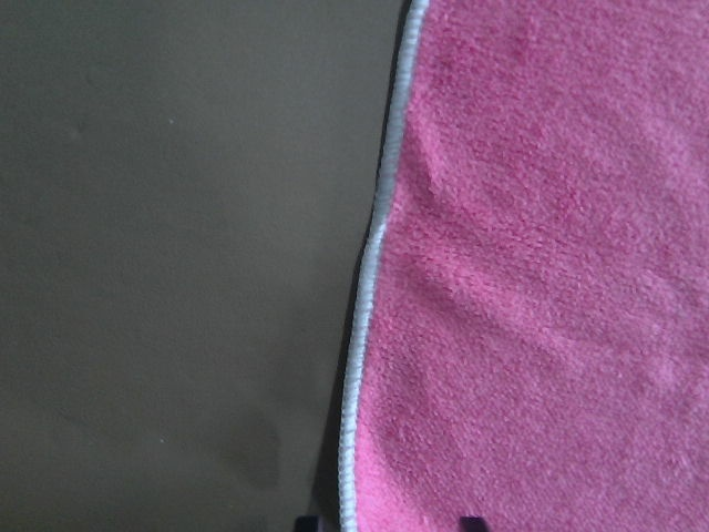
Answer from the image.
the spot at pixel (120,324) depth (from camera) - 0.177 m
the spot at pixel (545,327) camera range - 0.189 m
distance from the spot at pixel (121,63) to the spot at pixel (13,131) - 0.042 m
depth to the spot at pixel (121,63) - 0.174 m
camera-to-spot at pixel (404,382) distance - 0.186 m
